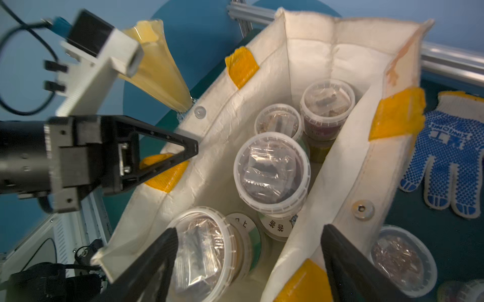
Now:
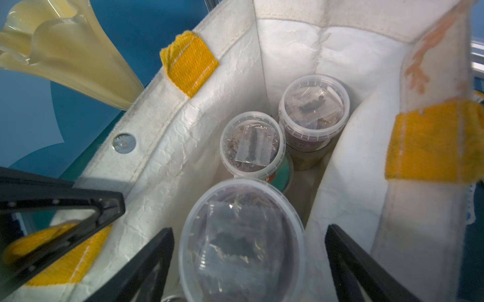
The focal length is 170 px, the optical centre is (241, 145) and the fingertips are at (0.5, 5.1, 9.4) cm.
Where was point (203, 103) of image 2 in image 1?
[246, 94]
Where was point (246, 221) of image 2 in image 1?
[274, 156]
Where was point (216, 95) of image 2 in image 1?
[255, 89]
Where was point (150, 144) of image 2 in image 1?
[213, 116]
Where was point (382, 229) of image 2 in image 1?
[360, 175]
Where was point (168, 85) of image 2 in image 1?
[227, 79]
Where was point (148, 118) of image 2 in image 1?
[214, 99]
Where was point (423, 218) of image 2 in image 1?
[386, 159]
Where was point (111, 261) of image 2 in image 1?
[184, 187]
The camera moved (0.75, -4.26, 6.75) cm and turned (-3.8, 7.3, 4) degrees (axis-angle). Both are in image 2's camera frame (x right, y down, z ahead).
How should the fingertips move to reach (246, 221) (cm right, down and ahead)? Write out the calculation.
Match in image 1: (274, 156)
Lens distortion: small
With the camera's turn undone = (274, 156) rotated by (3.8, -7.3, -4) degrees = (252, 143)
Parallax in y = 143 − 221 = -78 px
Pixels from centre = 143 − 145 = -2 px
Depth = (focal length × move down − pixels from centre × move ahead) / parallax = (170 × (-4.26) − (-2) × 6.75) / (-78) = (-724.2 − (-13.5)) / (-78) = -710.7 / (-78) = 9.1 cm
Right of the camera ≈ 0.3 cm
Down from the camera ≈ 3.8 cm
Offset = (right, down, depth) − fingertips = (0.3, 3.8, 9.1) − (0.5, 5.1, 9.4) = (-0.2, -1.3, -0.3) cm
If I closed now, would that point be between the fingertips? maybe
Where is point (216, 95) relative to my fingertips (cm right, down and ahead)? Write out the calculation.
Match in image 1: (255, 89)
Lens distortion: small, but non-square pixels can throw off triangulation
Estimated depth ≈ 15.9 cm
Right of the camera ≈ -2.4 cm
Down from the camera ≈ -4.4 cm
Offset = (right, down, depth) − fingertips = (-2.4, -4.4, 15.9) − (0.5, 5.1, 9.4) = (-2.9, -9.5, 6.5) cm
If I closed now, would that point be between the fingertips? no
